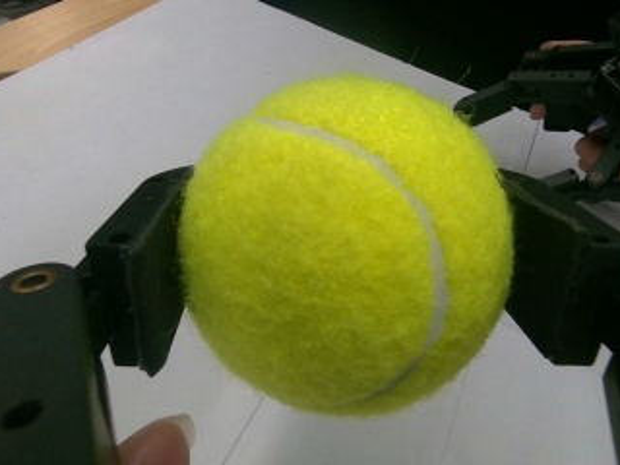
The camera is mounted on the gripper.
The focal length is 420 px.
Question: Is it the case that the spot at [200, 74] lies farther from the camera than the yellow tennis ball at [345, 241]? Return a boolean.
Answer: True

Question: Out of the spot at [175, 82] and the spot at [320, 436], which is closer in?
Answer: The spot at [320, 436]

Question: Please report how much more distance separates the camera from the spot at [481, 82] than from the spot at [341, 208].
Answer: 47.9 cm

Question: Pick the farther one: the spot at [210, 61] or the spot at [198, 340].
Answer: The spot at [210, 61]

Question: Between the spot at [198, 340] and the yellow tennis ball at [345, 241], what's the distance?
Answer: 18.1 cm

